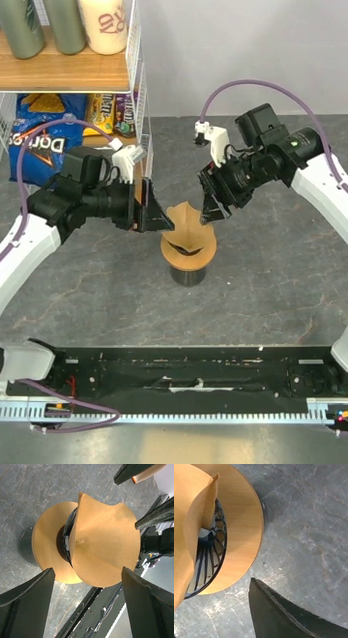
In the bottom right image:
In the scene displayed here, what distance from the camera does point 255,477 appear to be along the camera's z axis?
0.348 meters

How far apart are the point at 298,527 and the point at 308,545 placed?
0.080 feet

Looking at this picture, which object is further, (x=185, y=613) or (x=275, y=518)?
(x=185, y=613)

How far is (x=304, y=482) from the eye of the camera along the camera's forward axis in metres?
0.340

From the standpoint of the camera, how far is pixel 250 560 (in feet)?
0.722

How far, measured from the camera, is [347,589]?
354 mm

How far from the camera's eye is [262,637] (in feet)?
0.405

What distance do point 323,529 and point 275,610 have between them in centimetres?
25.6

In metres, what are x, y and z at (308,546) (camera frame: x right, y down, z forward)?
(0.055, -0.006, 0.353)

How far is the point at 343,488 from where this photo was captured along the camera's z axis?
0.335 meters

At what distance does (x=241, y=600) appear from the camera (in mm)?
381

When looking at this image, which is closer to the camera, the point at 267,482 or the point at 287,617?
the point at 287,617

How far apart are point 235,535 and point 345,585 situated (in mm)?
189

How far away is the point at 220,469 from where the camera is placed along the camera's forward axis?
211 mm

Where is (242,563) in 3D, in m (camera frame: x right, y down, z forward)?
(-0.016, 0.010, 0.221)

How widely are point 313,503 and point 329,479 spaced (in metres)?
0.030

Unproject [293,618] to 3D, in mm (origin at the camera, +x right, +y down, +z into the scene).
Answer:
(10, 23, 95)

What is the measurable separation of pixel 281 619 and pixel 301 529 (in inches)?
10.30

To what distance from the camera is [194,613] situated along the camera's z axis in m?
0.397

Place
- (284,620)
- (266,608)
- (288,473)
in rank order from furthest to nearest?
(288,473) > (266,608) > (284,620)

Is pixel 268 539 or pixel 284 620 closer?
pixel 284 620

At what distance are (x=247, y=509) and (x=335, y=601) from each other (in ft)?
0.659

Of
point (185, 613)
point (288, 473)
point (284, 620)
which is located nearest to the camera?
point (284, 620)
